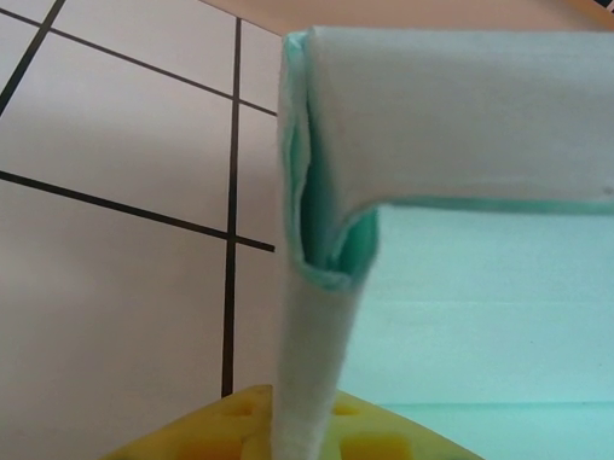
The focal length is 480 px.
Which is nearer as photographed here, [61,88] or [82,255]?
[82,255]

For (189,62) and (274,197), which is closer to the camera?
(274,197)

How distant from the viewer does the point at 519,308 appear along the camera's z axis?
100mm

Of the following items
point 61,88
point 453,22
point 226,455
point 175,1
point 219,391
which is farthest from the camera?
point 453,22

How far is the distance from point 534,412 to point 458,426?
0.069ft

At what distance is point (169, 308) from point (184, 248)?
28 millimetres

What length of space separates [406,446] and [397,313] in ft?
0.108

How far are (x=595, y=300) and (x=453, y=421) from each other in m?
0.047

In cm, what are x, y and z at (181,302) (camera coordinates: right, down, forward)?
(-4.5, 2.6, 16.8)

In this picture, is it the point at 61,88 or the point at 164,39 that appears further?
the point at 164,39

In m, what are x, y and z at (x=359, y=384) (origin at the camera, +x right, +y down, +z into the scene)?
(0.013, 0.038, 0.116)

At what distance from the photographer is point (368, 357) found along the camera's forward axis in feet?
0.357

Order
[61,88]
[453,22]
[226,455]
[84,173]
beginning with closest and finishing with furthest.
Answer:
[226,455] < [84,173] < [61,88] < [453,22]

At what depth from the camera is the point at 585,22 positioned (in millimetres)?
392

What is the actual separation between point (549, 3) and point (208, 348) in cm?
37.7

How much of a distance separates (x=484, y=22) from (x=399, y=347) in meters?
0.357

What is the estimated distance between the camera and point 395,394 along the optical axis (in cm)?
12.1

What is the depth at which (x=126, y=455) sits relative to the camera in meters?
0.064

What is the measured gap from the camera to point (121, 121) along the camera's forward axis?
210 millimetres

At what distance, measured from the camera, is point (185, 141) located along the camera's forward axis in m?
0.222

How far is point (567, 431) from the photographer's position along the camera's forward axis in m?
0.125

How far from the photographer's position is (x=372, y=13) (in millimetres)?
373

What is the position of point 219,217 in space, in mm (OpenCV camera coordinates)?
(-38, -5, 203)
